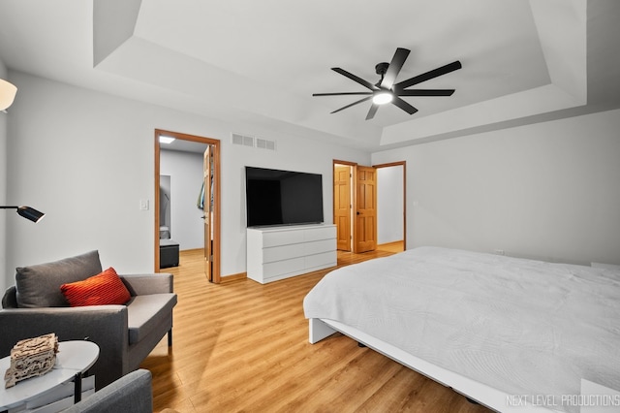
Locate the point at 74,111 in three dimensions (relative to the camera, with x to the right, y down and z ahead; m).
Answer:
(-2.58, -1.04, 2.80)

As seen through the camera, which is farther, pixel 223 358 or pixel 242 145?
pixel 242 145

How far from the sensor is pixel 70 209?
277 centimetres

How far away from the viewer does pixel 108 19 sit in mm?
2189

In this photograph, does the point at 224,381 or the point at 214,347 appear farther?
the point at 214,347

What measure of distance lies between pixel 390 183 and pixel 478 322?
6844 millimetres

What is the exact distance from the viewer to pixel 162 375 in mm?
1795

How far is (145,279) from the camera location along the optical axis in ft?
7.08

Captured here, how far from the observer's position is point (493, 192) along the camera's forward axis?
177 inches

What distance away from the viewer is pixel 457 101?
13.4 ft

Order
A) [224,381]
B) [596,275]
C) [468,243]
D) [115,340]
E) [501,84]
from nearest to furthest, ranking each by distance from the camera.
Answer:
[115,340] → [224,381] → [596,275] → [501,84] → [468,243]

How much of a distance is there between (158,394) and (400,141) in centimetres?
522

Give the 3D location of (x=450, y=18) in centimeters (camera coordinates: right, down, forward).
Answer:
(124, -165, 226)

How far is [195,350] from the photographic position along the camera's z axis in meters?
2.10

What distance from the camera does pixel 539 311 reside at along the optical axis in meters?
1.41

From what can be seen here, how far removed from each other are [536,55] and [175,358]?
15.0 ft

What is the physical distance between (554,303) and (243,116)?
12.4 feet

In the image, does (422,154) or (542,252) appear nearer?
(542,252)

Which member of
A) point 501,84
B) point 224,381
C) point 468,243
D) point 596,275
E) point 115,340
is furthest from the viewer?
point 468,243

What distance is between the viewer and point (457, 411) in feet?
4.85

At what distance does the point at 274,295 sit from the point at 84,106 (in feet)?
10.2

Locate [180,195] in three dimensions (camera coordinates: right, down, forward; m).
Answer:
(-3.32, -0.29, 6.59)

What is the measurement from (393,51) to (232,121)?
8.06ft
